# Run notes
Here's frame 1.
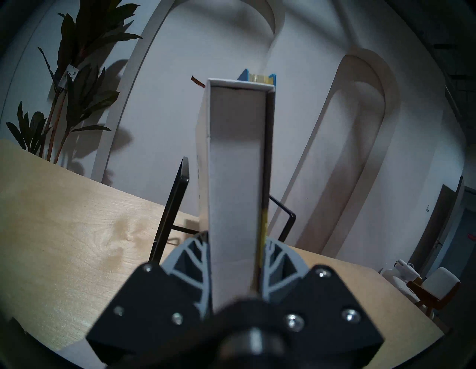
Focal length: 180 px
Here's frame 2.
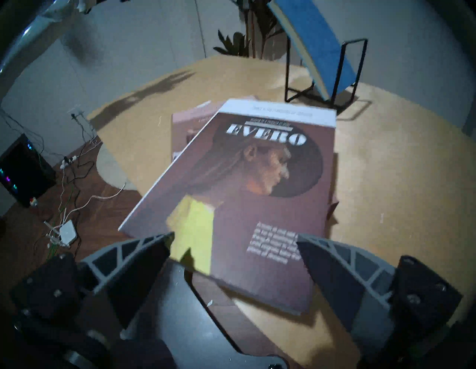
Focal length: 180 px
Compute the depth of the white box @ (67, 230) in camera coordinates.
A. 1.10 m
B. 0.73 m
A
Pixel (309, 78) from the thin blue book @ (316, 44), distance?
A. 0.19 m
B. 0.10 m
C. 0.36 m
A
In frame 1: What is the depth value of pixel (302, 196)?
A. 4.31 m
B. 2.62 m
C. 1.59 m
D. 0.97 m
C
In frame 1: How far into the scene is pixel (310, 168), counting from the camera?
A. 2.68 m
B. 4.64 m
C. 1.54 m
C
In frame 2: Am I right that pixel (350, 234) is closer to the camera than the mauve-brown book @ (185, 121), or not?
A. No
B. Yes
B
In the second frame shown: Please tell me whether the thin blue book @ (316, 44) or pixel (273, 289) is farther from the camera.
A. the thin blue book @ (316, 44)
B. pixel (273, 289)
A
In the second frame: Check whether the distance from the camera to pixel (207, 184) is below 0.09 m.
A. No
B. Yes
A
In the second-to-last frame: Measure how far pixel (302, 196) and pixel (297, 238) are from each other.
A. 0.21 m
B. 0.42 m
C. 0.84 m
B
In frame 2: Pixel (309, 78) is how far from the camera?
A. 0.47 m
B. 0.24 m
A
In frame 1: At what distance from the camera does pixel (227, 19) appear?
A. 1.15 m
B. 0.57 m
A
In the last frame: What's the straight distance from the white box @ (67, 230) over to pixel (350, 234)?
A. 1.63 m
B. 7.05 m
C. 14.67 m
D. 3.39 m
A
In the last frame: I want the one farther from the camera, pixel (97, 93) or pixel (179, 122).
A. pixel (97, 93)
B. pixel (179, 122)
A
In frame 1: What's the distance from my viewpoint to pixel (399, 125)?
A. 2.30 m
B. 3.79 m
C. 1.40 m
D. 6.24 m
C
